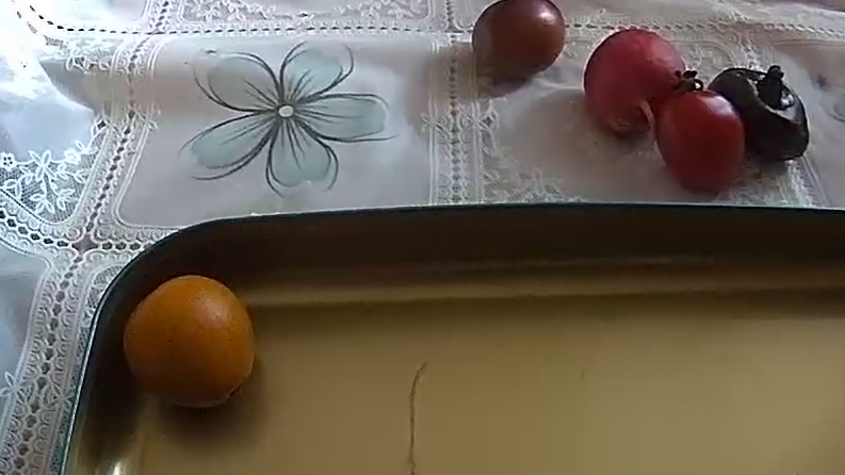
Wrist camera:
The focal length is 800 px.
depth to the small orange citrus at [190, 348]	0.217 m
grip width for the small orange citrus at [190, 348]	0.037 m
